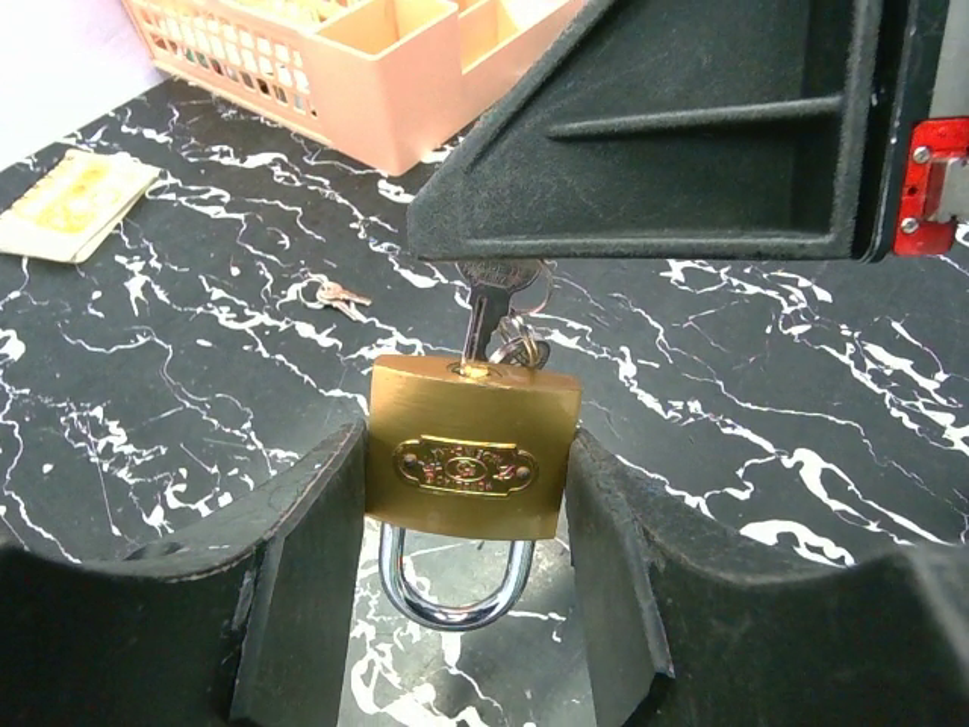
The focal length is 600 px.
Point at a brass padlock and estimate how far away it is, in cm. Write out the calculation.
Position in the image: (473, 439)
Opposite edges: (369, 437), (566, 460)
Apparent span = √((566 - 369)² + (460 - 437)²) = 198 px
Actual span ≈ 4.6 cm
Depth = focal length · actual span / apparent span = 600 · 4.6 / 198 = 13.9 cm
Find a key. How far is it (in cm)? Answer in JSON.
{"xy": [495, 280], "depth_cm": 13.3}
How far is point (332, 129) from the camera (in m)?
0.45
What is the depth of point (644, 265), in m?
0.37
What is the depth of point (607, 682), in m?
0.10
